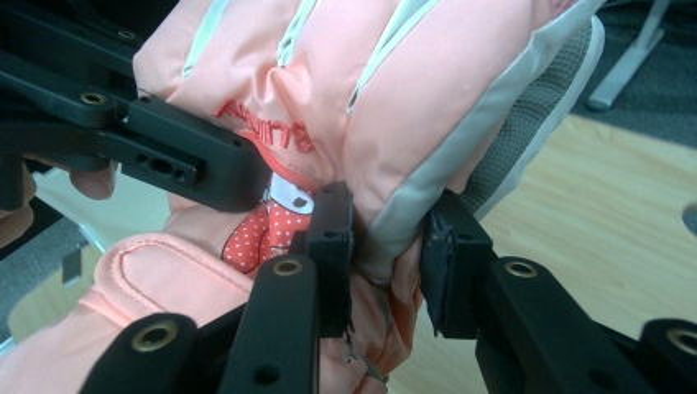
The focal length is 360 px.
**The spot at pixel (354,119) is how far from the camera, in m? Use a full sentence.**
The spot at pixel (354,119) sits 0.082 metres from the camera.

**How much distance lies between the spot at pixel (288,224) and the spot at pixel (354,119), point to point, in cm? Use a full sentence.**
The 3D distance between the spot at pixel (288,224) and the spot at pixel (354,119) comes to 3.2 centimetres.

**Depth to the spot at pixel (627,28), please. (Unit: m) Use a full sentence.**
Seen from the camera, the spot at pixel (627,28) lies at a depth of 1.399 metres.

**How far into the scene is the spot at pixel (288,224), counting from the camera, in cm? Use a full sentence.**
In camera coordinates, the spot at pixel (288,224) has a depth of 9.2 centimetres.

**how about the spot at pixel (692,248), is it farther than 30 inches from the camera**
no

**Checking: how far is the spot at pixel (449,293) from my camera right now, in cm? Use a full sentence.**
The spot at pixel (449,293) appears at a camera distance of 7.5 centimetres.

